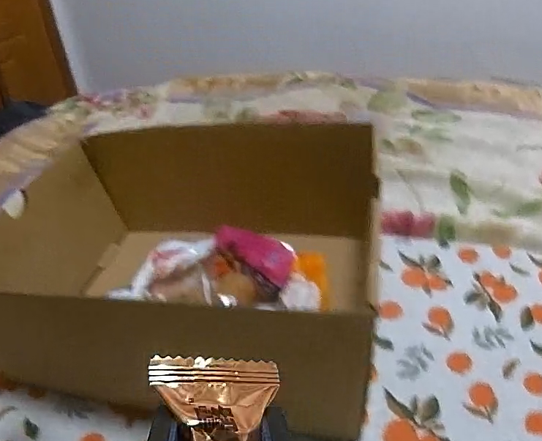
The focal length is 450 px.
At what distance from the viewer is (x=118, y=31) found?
1.809 metres

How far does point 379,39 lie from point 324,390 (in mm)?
1643

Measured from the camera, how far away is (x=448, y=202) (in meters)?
0.547

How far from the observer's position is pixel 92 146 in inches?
18.12

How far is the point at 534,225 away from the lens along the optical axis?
490 mm

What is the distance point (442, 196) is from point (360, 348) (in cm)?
40.4

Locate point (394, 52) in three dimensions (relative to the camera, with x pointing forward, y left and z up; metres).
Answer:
(1.629, -0.486, 0.664)

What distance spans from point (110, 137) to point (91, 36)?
1.715m

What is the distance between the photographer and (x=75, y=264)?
16.53 inches

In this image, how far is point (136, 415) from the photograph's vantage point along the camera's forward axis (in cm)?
30.1

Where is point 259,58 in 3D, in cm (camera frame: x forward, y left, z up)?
(177.4, 3.4, 67.0)

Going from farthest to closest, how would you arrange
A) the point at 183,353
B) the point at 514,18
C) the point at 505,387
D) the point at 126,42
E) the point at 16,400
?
1. the point at 126,42
2. the point at 514,18
3. the point at 16,400
4. the point at 505,387
5. the point at 183,353

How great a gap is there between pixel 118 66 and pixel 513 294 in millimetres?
1953

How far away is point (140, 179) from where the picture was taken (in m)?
0.470

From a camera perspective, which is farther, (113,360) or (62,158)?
(62,158)

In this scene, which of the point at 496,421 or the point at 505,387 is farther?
the point at 505,387

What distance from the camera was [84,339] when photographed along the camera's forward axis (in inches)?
10.04

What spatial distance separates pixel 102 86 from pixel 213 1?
0.697 metres

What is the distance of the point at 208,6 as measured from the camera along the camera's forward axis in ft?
5.527

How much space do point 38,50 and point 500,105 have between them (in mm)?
1804

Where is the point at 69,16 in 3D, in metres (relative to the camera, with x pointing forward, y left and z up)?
(1.798, 0.885, 0.991)

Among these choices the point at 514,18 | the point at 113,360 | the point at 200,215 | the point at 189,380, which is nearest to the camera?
the point at 189,380

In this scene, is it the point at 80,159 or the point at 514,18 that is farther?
the point at 514,18
